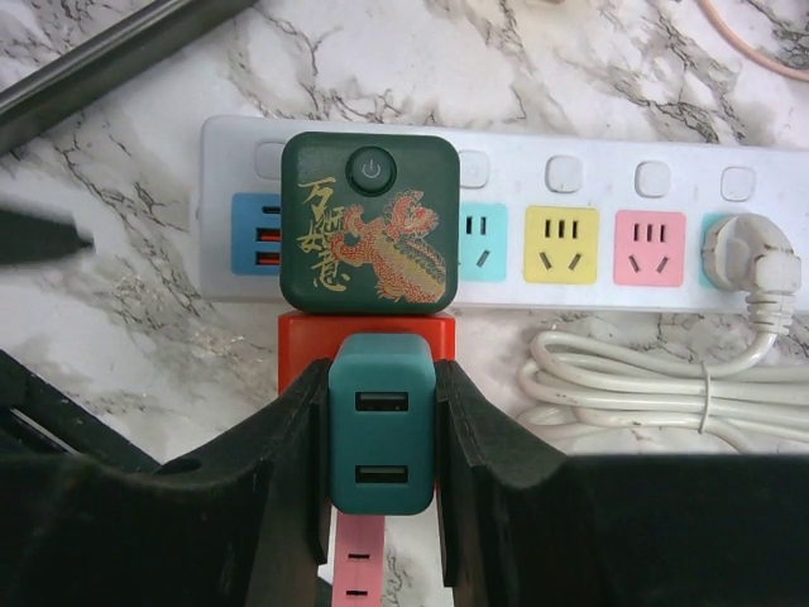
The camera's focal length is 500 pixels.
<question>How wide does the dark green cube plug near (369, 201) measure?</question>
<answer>54 mm</answer>
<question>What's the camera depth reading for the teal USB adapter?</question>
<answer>118 mm</answer>
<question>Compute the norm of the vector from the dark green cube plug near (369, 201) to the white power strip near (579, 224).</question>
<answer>115 mm</answer>
